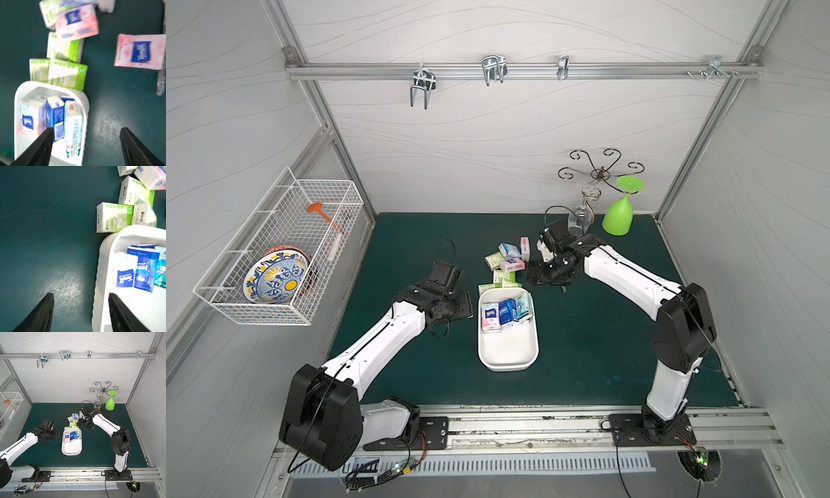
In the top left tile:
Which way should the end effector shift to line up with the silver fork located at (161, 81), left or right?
Right, I think.
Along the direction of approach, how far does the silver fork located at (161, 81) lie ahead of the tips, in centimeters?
That'd be 9.3 centimeters.
